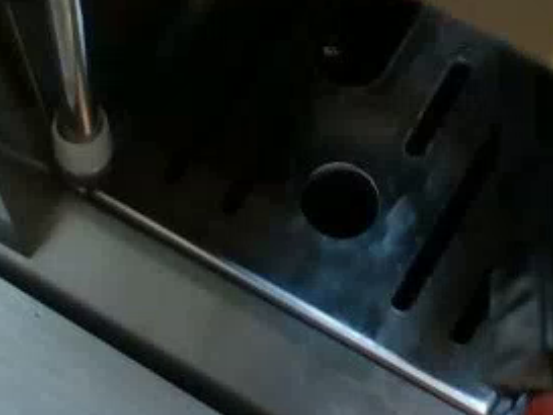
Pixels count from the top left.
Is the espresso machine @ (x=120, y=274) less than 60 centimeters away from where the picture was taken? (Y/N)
Y
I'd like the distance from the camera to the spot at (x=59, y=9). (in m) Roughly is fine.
Roughly 0.20 meters.
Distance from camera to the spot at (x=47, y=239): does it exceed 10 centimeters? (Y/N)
Y
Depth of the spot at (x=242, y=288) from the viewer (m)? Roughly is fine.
Around 0.29 meters.
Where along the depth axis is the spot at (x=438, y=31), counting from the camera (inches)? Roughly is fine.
About 12 inches.
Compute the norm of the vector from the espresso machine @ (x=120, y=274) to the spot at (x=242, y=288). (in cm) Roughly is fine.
Around 3 centimeters, point to point.
